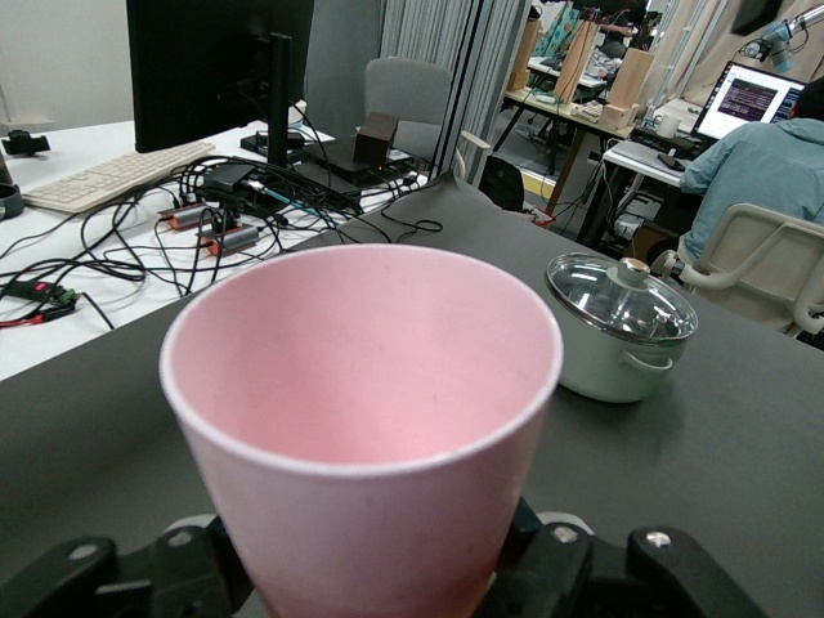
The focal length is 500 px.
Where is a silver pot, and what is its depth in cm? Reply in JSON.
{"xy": [627, 325], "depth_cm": 69.0}
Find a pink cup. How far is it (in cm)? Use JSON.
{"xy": [358, 389], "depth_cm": 14.8}
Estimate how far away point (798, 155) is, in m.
1.65
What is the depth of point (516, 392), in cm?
11.7
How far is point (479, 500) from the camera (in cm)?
8.3
